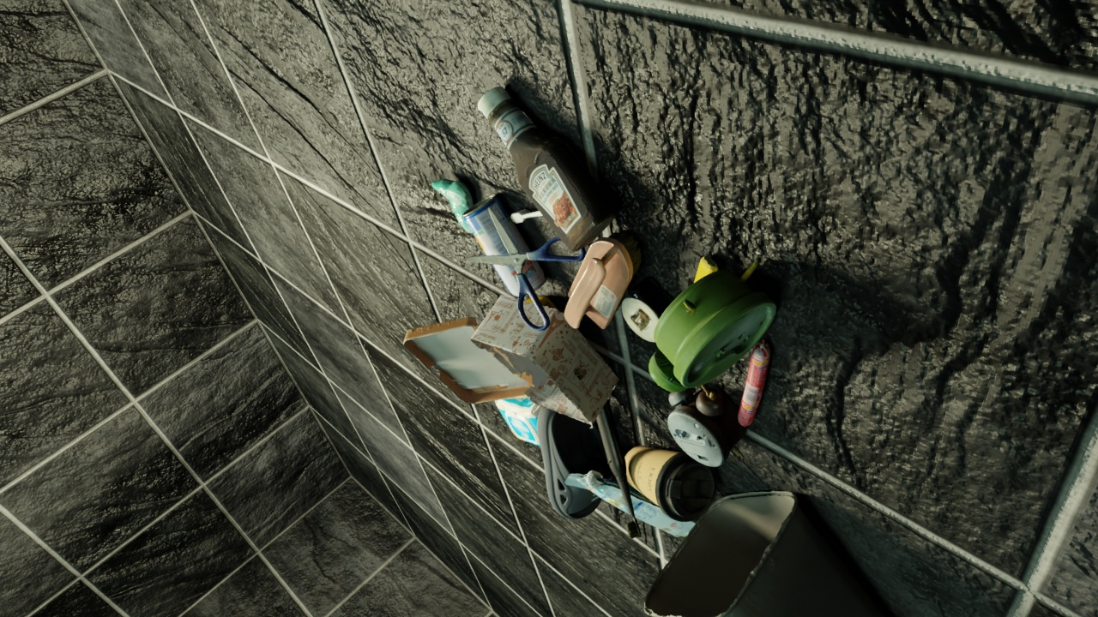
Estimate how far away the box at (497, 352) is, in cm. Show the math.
Edges: (404, 338), (616, 377)
Real size across the view ≈ 30.3 cm
Size in the image = √((616 - 404)² + (377 - 338)²) = 216 px
Focal length ≈ 790 px
Depth = focal length × real size / size in the image = 790 × 30.3 / 216 = 110.8 cm
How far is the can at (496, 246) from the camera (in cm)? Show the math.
Edges: (482, 201), (534, 289)
Real size across the view ≈ 13.5 cm
Size in the image = √((534 - 482)² + (289 - 201)²) = 102 px
Depth = focal length × real size / size in the image = 790 × 13.5 / 102 = 104.6 cm
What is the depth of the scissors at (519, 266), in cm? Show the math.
Edges: (488, 210), (583, 257)
Real size across the view ≈ 13.2 cm
Size in the image = √((583 - 488)² + (257 - 210)²) = 106 px
Depth = focal length × real size / size in the image = 790 × 13.2 / 106 = 98.4 cm
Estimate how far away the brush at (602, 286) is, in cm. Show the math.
Edges: (625, 232), (577, 328)
Real size across the view ≈ 12.3 cm
Size in the image = √((625 - 577)² + (328 - 232)²) = 107 px
Depth = focal length × real size / size in the image = 790 × 12.3 / 107 = 90.8 cm
